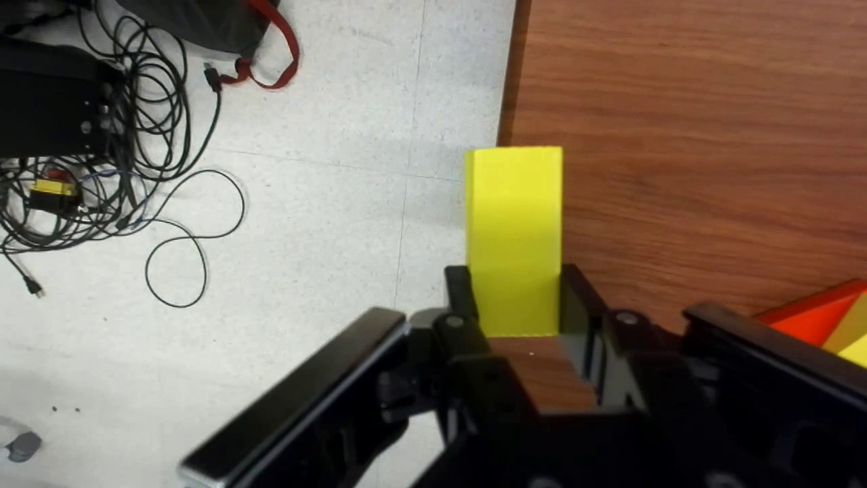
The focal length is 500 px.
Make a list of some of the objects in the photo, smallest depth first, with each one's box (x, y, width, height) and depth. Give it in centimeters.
red and yellow box: [756, 279, 111, 88], 26.2 cm
yellow and black plug: [28, 169, 53, 47], 113.8 cm
black cable: [0, 0, 246, 308], 115.3 cm
gray plastic object: [6, 432, 36, 31], 142.5 cm

